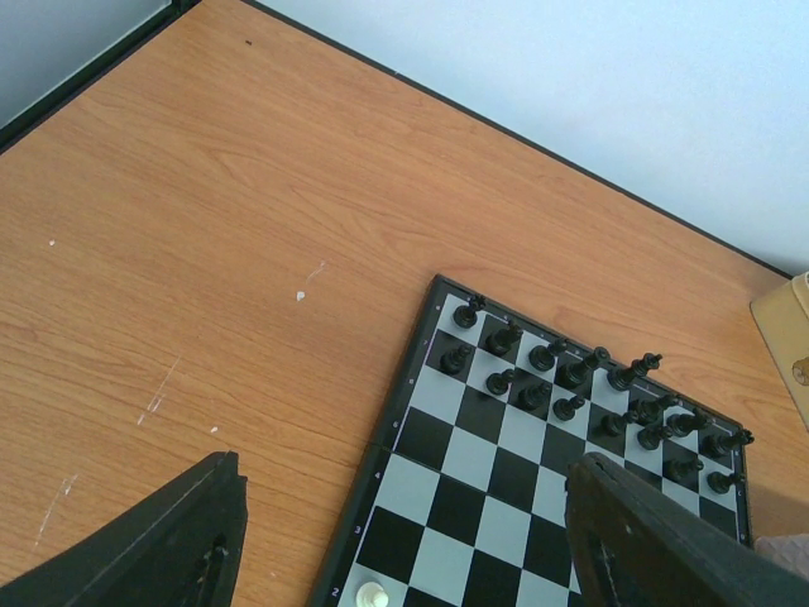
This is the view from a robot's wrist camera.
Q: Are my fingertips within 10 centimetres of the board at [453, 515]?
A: No.
